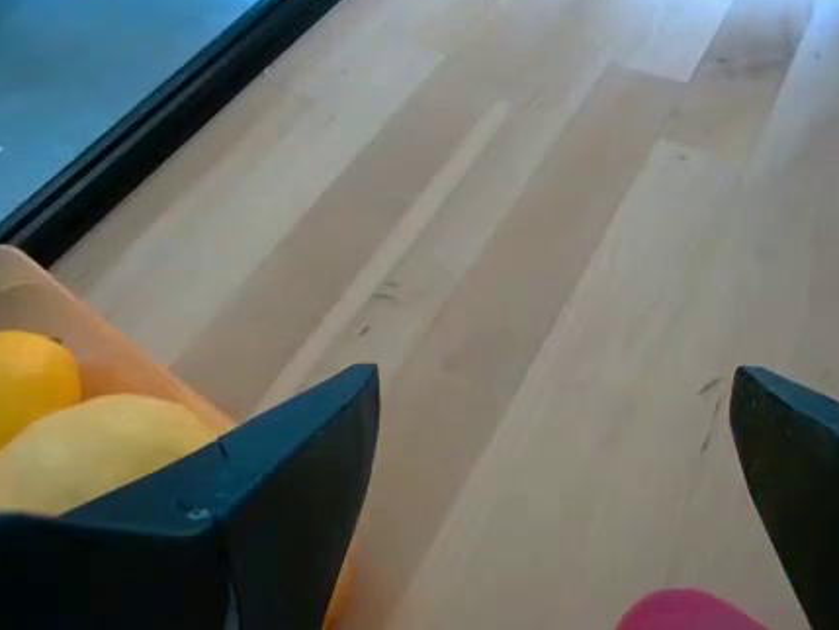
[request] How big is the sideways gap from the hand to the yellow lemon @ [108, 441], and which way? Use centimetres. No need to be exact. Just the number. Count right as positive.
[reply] -14
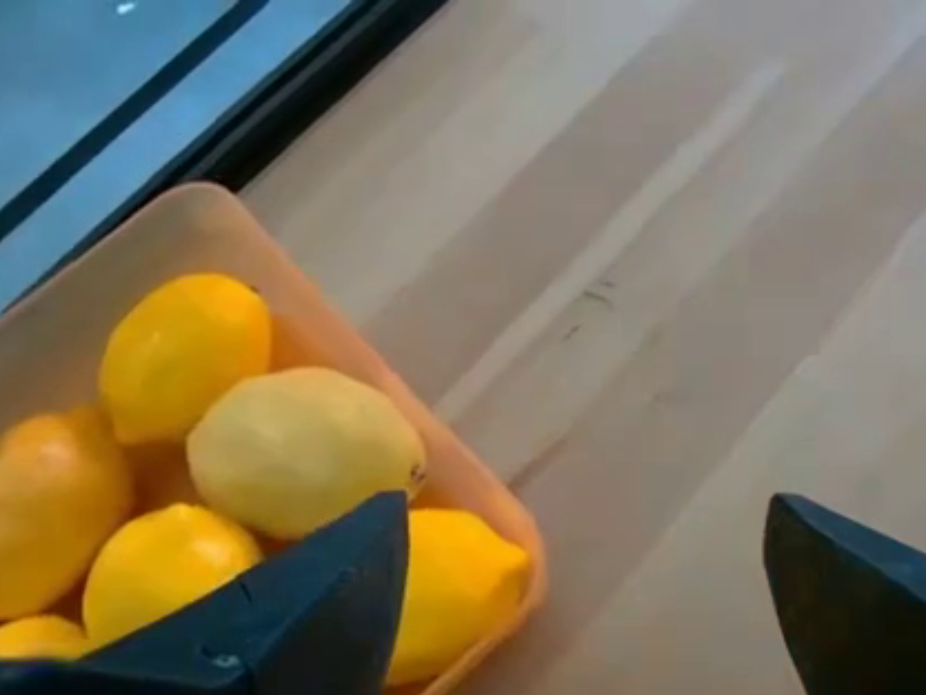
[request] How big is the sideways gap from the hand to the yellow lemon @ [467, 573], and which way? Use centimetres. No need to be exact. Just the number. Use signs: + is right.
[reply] -2
